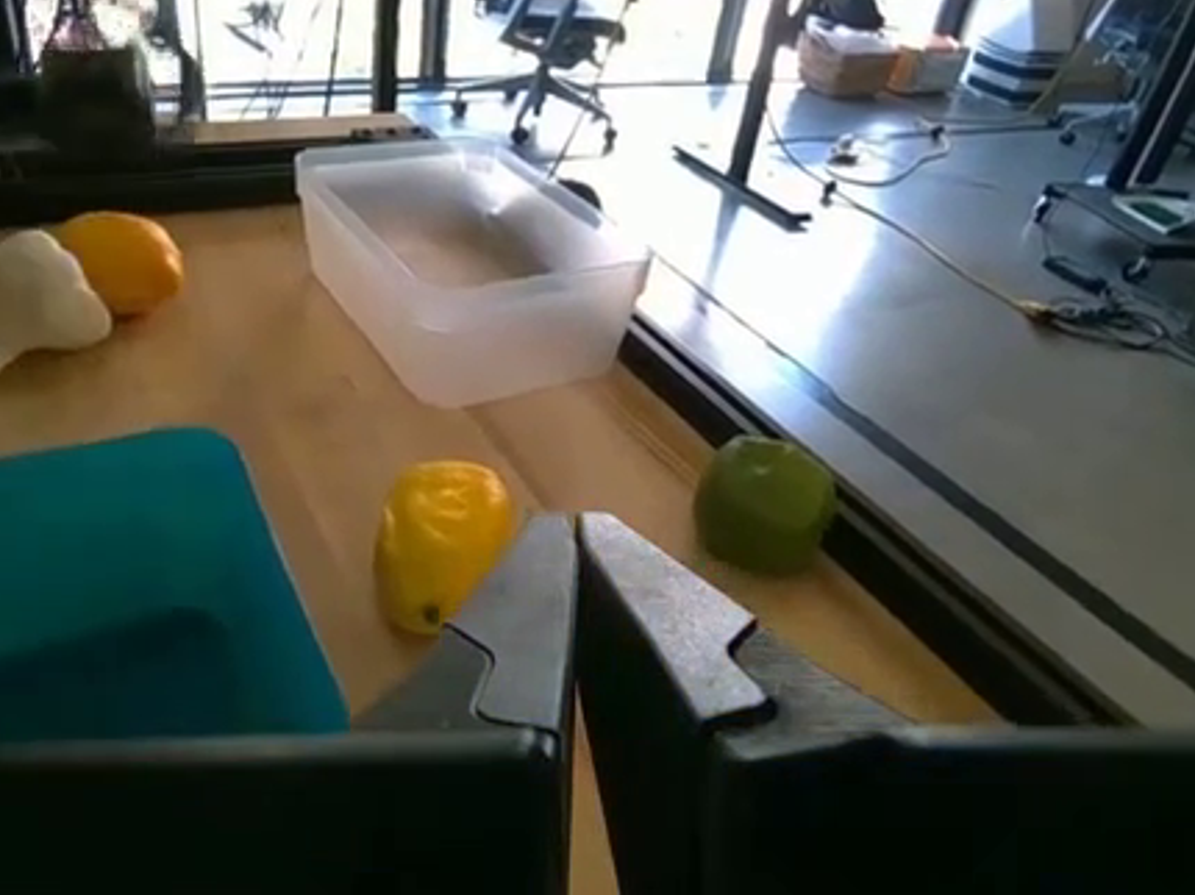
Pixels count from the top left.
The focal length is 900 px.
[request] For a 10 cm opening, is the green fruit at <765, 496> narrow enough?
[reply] Yes
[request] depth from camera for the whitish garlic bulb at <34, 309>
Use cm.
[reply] The whitish garlic bulb at <34, 309> sits about 40.4 cm away.
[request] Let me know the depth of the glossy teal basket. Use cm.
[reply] Approximately 27.4 cm.
